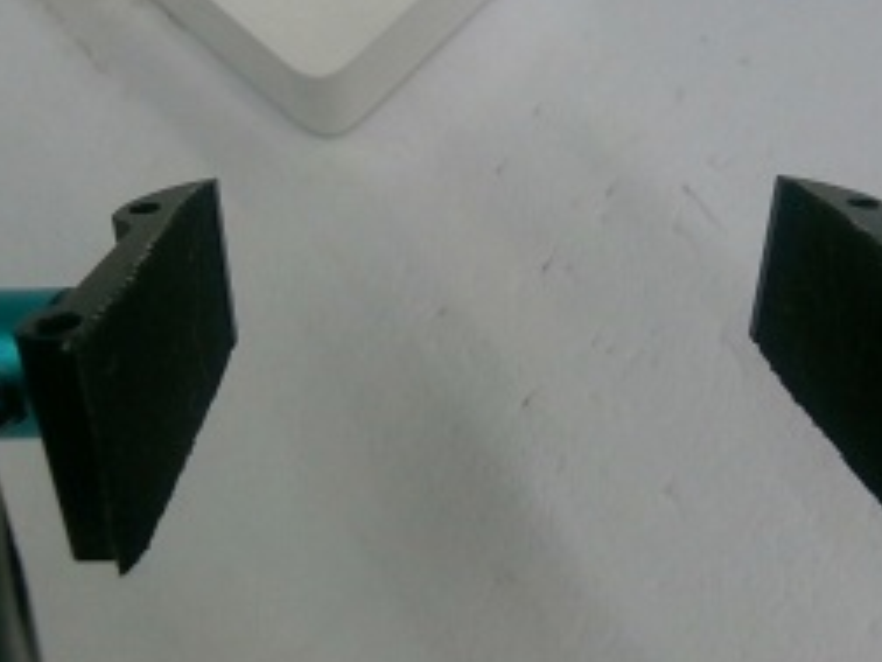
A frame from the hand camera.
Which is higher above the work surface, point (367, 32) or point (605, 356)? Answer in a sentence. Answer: Point (367, 32) is higher.
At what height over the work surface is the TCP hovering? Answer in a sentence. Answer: I'd estimate 69 millimeters.
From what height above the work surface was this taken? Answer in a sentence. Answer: The camera is at 178 millimeters.
